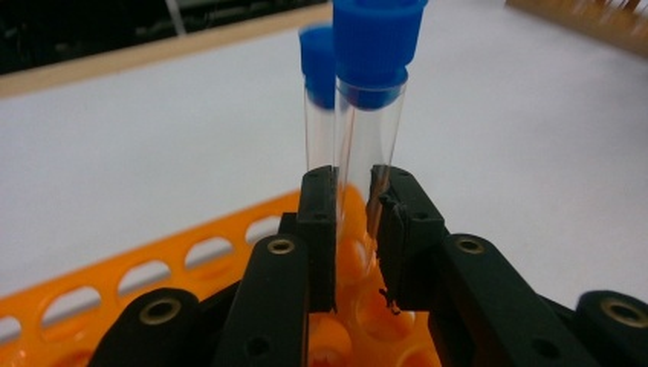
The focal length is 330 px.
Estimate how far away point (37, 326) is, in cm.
10.4
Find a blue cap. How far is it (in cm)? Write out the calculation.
Pixel: (315, 35)
Endpoints: (315, 27), (320, 106)
Span in the image = sqrt((320 - 315)^2 + (106 - 27)^2) = 79 px
Actual span ≈ 1.7 cm
Distance = focal length * actual span / span in the image = 330 * 1.7 / 79 = 7.1 cm
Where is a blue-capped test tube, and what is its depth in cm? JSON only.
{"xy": [376, 66], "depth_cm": 5.8}
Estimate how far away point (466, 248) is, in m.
0.073
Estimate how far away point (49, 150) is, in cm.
23.6
